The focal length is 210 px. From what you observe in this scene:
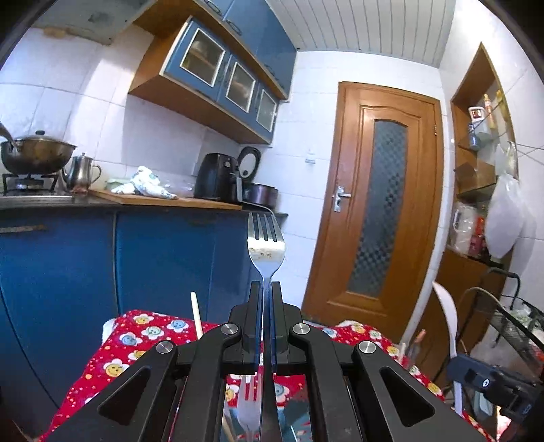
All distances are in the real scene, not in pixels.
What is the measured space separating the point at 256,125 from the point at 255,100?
0.598 ft

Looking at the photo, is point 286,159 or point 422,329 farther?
point 286,159

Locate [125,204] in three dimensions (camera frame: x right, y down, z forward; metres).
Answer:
(-0.374, -0.076, 0.460)

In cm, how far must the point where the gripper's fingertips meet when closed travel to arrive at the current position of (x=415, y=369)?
40.7

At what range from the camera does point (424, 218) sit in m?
1.153

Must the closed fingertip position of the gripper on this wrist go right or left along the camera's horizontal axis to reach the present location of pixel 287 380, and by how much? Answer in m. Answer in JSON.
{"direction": "right", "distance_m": 0.031}

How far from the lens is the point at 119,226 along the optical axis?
1.547 feet

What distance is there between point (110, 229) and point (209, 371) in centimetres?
56.5

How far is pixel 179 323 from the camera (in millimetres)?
357

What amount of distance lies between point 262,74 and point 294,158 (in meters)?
0.684

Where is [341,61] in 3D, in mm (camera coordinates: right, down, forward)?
(644, -1491, 1277)

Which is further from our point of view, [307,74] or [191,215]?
[307,74]

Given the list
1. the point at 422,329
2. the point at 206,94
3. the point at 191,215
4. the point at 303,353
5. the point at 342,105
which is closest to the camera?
the point at 303,353

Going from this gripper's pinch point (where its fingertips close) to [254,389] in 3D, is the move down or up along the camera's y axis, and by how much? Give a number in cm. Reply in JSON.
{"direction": "down", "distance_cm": 8.4}

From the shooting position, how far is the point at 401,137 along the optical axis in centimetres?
117.3

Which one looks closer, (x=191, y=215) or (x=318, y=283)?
(x=191, y=215)

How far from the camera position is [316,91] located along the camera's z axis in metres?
1.402

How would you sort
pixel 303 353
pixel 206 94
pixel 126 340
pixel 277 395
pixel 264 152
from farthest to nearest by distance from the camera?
pixel 264 152, pixel 206 94, pixel 126 340, pixel 277 395, pixel 303 353

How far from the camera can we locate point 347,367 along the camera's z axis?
2.54 inches

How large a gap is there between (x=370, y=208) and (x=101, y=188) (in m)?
1.598

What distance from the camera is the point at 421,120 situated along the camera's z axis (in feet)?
3.537

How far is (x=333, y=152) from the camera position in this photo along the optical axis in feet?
4.551

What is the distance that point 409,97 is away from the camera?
109.1 centimetres

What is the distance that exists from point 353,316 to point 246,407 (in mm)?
1504

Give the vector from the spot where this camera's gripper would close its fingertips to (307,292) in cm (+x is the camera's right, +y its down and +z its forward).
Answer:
(30.0, 41.0, 138.2)

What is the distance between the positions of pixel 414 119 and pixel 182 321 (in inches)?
70.21

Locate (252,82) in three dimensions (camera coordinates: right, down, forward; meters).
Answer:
(-0.100, -1.003, 1.135)
